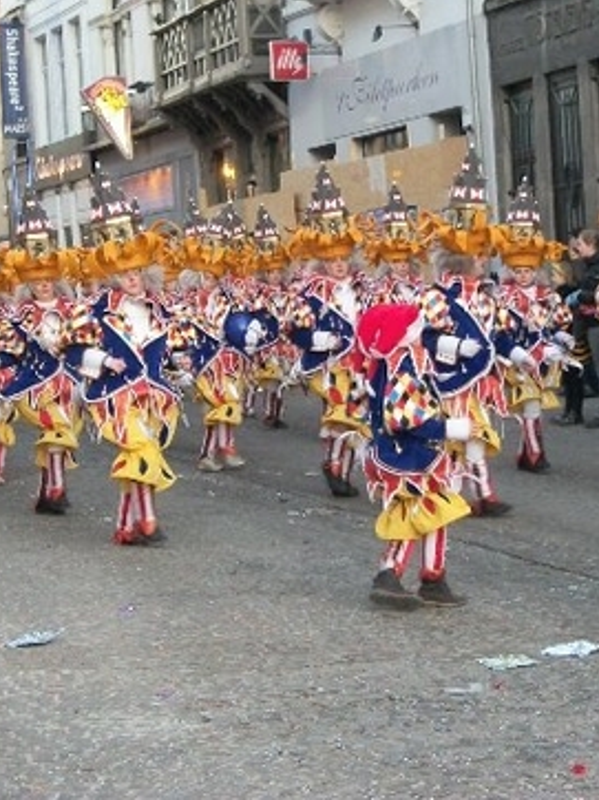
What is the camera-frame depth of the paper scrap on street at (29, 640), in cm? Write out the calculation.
Opposite edges: (8, 641), (60, 636)
True size parallel to the image plane ≈ 23.7 cm
Apparent size = sqrt((60 - 8)^2 + (641 - 636)^2) = 52 px
Focal length ≈ 2260 px
Depth = focal length * true size / apparent size = 2260 * 23.7 / 52 = 1030.0 cm
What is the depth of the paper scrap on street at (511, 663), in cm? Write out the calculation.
Opposite edges: (481, 665), (535, 659)
True size parallel to the image plane ≈ 21.9 cm
Apparent size = sqrt((535 - 481)^2 + (665 - 659)^2) = 54 px
Depth = focal length * true size / apparent size = 2260 * 21.9 / 54 = 916.6 cm
